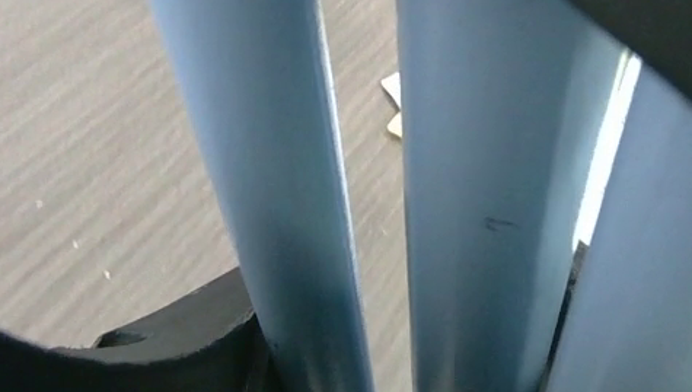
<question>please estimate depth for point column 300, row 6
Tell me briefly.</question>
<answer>About 5.4 cm from the camera.</answer>
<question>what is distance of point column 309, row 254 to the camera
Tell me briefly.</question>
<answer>Estimated at 7.1 cm.</answer>
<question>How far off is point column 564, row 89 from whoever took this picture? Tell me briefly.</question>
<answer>4.8 cm.</answer>
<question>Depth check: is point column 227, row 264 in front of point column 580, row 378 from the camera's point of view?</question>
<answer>No</answer>
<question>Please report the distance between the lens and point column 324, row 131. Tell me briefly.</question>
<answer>6.3 cm from the camera.</answer>
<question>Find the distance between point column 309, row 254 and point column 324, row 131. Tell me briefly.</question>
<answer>Somewhere around 1.5 cm.</answer>
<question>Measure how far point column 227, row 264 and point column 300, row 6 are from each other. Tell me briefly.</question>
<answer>About 31.2 cm apart.</answer>
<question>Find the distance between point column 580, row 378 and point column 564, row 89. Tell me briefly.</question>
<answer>Straight line: 2.9 cm.</answer>
